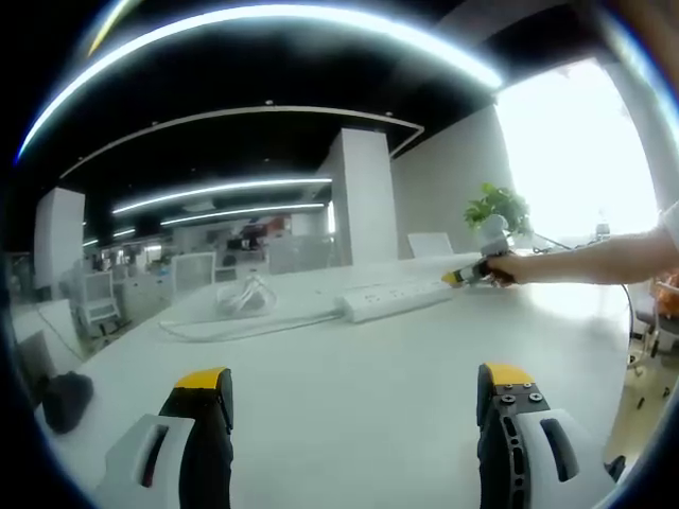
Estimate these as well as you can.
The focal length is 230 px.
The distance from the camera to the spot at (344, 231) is 341 centimeters.
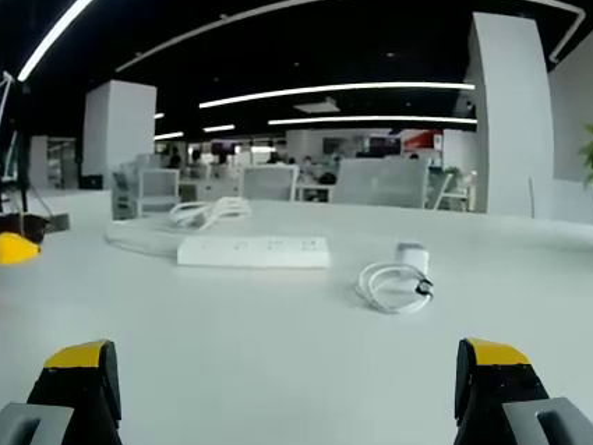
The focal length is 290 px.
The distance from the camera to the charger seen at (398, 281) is 32 centimeters.
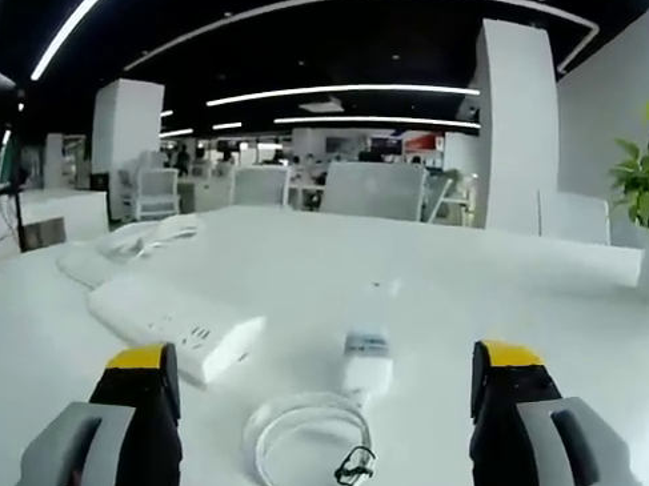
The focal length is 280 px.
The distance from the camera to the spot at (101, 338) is 21 centimeters.
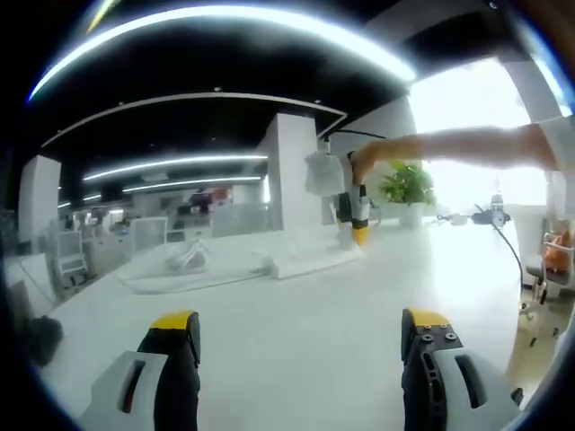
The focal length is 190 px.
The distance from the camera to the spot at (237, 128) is 332 centimeters.
